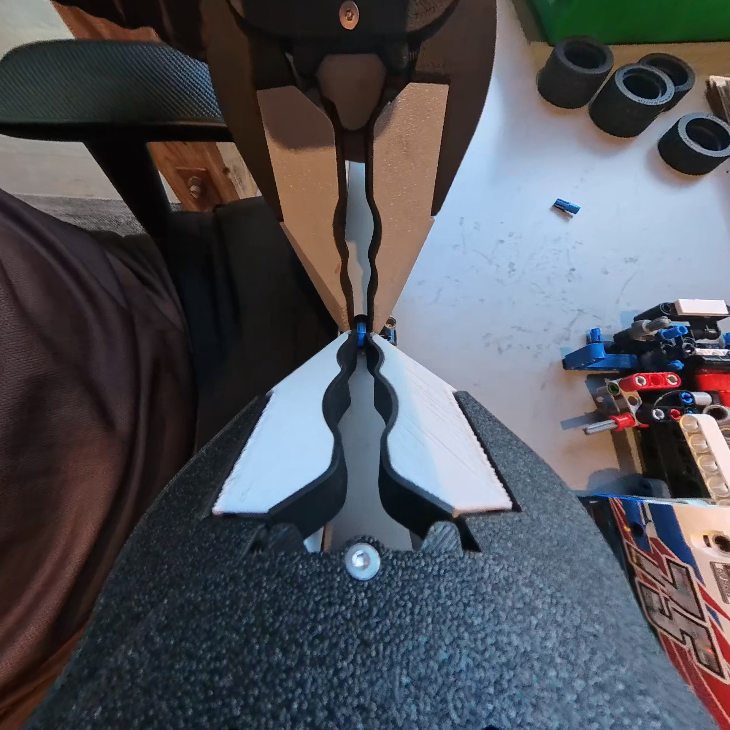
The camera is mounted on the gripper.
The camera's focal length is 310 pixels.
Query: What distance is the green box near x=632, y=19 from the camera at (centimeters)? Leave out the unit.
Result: 24.1
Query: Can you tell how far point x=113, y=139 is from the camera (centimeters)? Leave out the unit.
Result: 25.3
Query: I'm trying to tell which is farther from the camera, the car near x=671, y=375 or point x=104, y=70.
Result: point x=104, y=70
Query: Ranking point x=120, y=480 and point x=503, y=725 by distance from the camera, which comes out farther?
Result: point x=120, y=480
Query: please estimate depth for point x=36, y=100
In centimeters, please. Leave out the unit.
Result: 24.0
